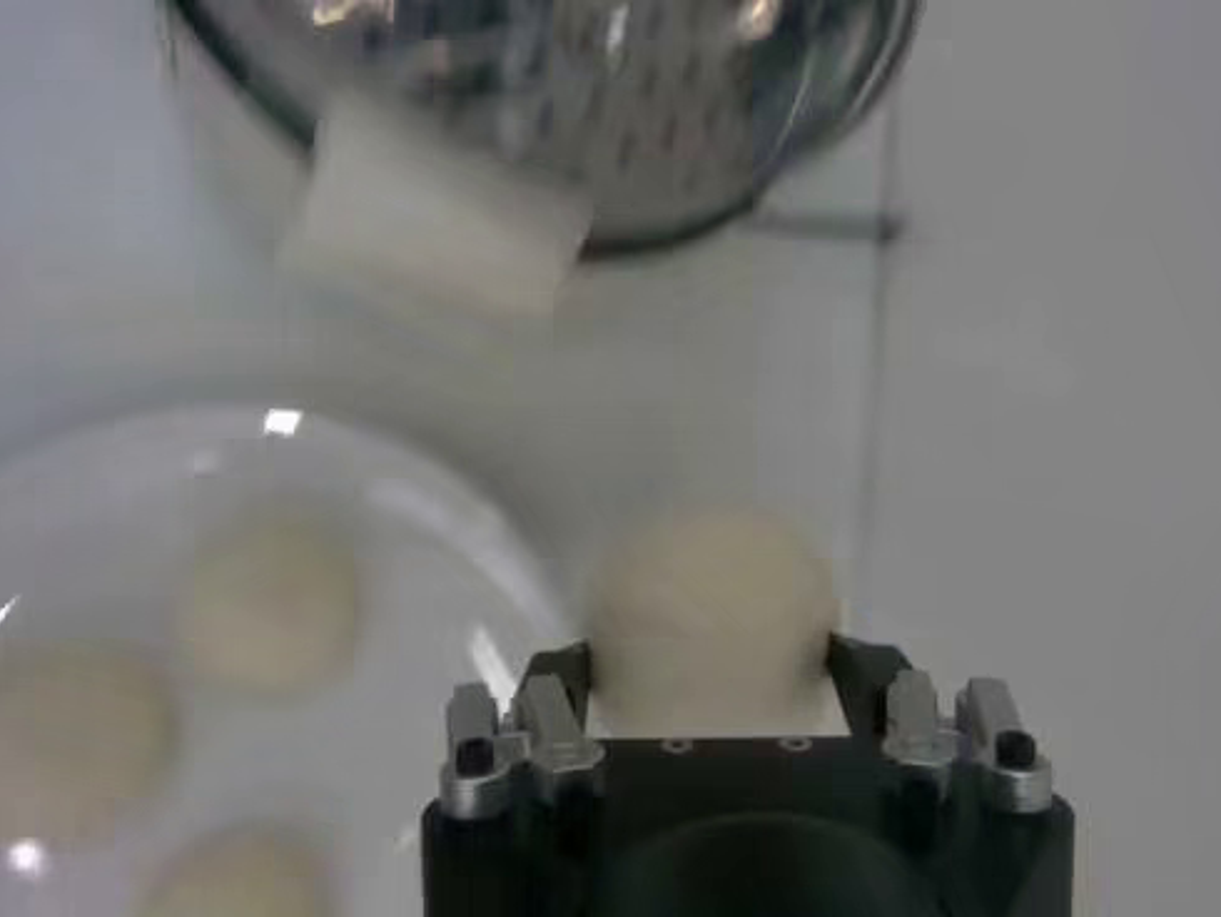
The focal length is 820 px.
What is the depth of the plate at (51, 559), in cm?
38.3
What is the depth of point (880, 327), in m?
0.585
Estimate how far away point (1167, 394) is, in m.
0.639
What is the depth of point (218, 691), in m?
0.385
